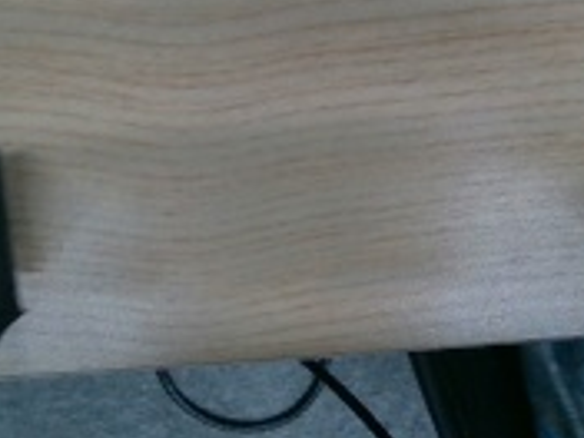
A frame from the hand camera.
Input: Say the depth of pixel (114, 74). Tell me briefly.
Output: Estimated at 3.7 inches.
Input: Say the depth of pixel (452, 207). Tell me briefly.
Output: Estimated at 4.0 inches.
Input: Say the depth of pixel (160, 184). Tell me briefly.
Output: Estimated at 3.9 inches.
Input: Say the depth of pixel (227, 54). Tell me briefly.
Output: Estimated at 3.7 inches.
Input: Say the depth of pixel (369, 233). Tell me briefly.
Output: Estimated at 4.1 inches.
Input: Say the depth of pixel (369, 184). Tell me briefly.
Output: Estimated at 4.0 inches.
Input: how far is pixel (452, 207) from pixel (369, 184) in real life
Tell me briefly.
Output: 0.5 inches or so.
Input: Estimate depth: pixel (111, 300). Tell me briefly.
Output: About 4.1 inches from the camera.
